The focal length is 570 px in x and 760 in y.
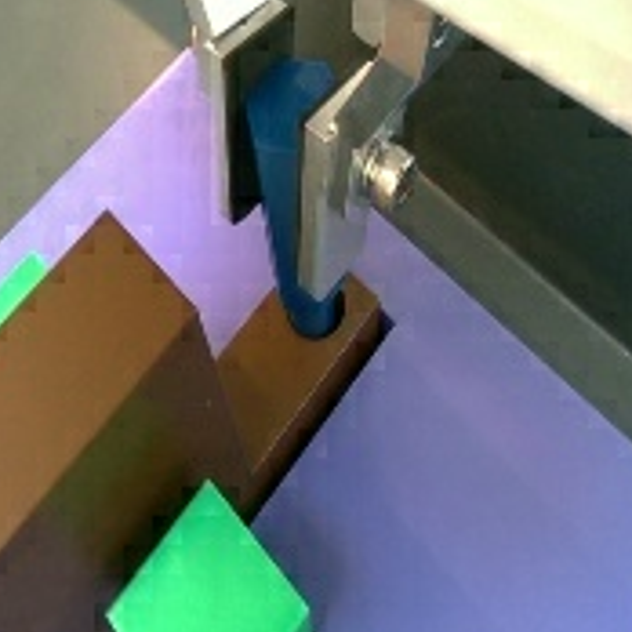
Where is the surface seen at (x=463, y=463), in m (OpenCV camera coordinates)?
(0.045, 0.034, 0.177)

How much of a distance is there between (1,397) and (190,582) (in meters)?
0.046

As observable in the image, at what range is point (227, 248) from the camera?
0.207 metres

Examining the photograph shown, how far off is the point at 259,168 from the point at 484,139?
15.6 centimetres

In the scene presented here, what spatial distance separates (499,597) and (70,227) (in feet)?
0.575

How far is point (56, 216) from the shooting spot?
0.696ft

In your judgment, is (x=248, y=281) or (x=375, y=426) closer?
(x=375, y=426)

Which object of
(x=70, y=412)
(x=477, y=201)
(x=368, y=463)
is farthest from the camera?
(x=477, y=201)

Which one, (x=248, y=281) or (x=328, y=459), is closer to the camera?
(x=328, y=459)

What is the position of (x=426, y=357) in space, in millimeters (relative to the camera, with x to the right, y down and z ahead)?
(36, 10, 191)

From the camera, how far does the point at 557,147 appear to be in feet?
0.785

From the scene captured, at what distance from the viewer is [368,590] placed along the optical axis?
6.43 inches

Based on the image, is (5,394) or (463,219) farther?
(463,219)

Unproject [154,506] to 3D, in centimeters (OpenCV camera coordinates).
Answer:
(-3.6, 3.2, 12.1)

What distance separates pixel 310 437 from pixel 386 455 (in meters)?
0.025

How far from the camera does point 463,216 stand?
277 millimetres

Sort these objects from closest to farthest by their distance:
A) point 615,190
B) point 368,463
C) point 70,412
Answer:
point 70,412 → point 368,463 → point 615,190

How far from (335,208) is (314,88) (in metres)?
0.024

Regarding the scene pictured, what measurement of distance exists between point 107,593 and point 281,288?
7.7 cm

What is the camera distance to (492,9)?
0.234 ft

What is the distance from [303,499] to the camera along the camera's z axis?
173 millimetres

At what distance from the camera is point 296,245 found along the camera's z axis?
145 millimetres

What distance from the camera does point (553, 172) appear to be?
24.4 cm
